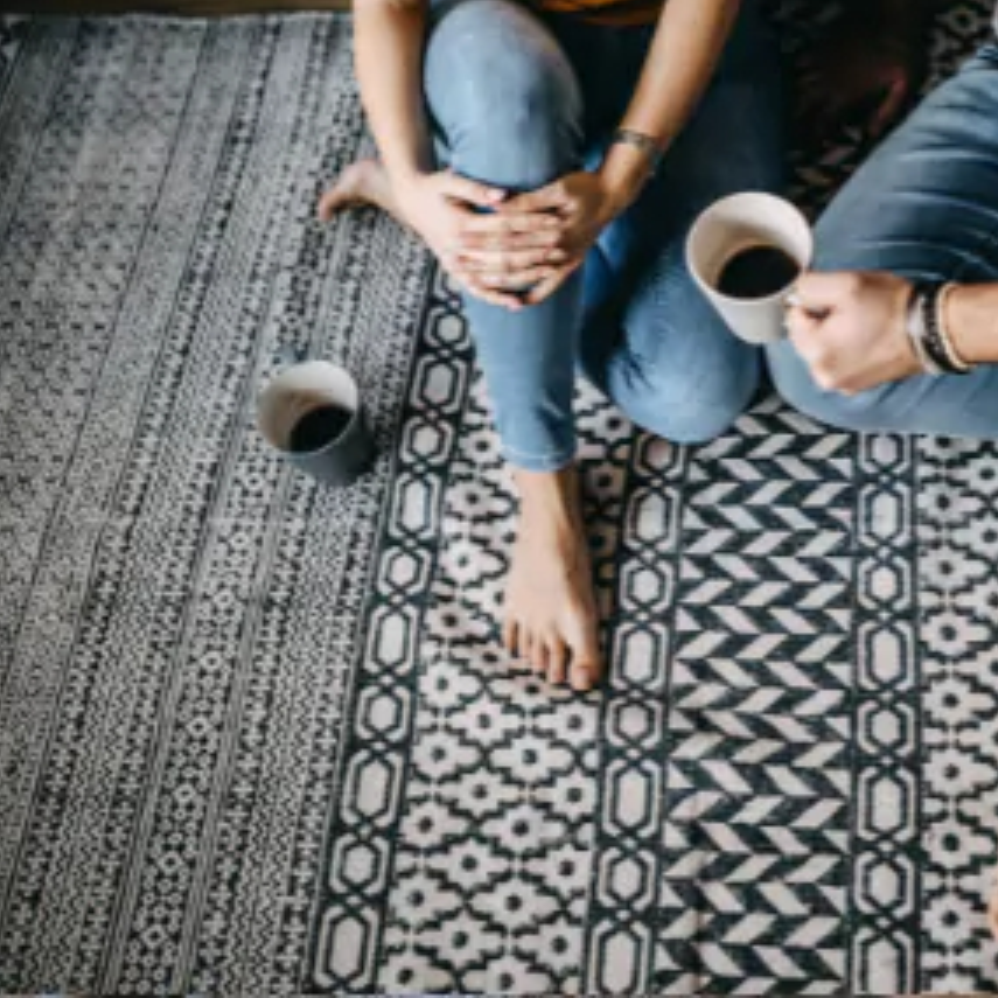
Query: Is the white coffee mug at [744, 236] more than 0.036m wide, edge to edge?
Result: Yes.
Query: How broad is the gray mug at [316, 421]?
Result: 0.08m.
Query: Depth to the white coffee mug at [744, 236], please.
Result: 1.26m.
